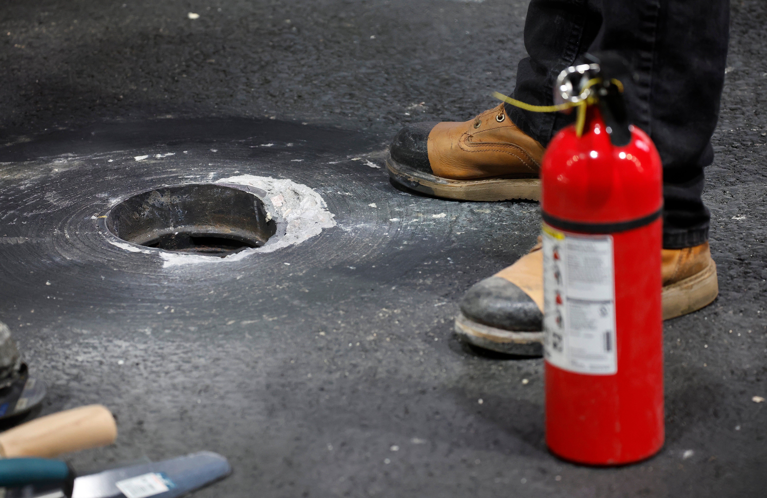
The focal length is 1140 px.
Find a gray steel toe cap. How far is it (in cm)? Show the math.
Location: (501, 306)
Edges: (464, 294), (542, 319)
Apparent span = √((542 − 464)² + (319 − 294)²) = 82 px
Real span ≈ 8.7 cm
Depth = focal length × real span ÷ apparent span = 1140 × 8.7 ÷ 82 = 121.0 cm
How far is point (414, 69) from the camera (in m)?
2.22
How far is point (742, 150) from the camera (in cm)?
177.5
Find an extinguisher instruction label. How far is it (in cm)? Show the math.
Location: (579, 302)
Edges: (573, 234), (585, 373)
Apparent span = √((585 − 573)² + (373 − 234)²) = 140 px
Real span ≈ 12.4 cm
Depth = focal length × real span ÷ apparent span = 1140 × 12.4 ÷ 140 = 101.0 cm
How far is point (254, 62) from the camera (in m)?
2.26
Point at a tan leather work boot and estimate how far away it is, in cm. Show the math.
Location: (522, 300)
Edges: (457, 318), (715, 272)
Apparent span = √((715 − 457)² + (318 − 272)²) = 262 px
Real span ≈ 28.2 cm
Depth = focal length × real span ÷ apparent span = 1140 × 28.2 ÷ 262 = 122.7 cm
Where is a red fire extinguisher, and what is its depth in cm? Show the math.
Location: (602, 279)
Edges: (596, 64), (605, 463)
Apparent span = √((605 − 596)² + (463 − 64)²) = 399 px
Real span ≈ 35.7 cm
Depth = focal length × real span ÷ apparent span = 1140 × 35.7 ÷ 399 = 102.0 cm
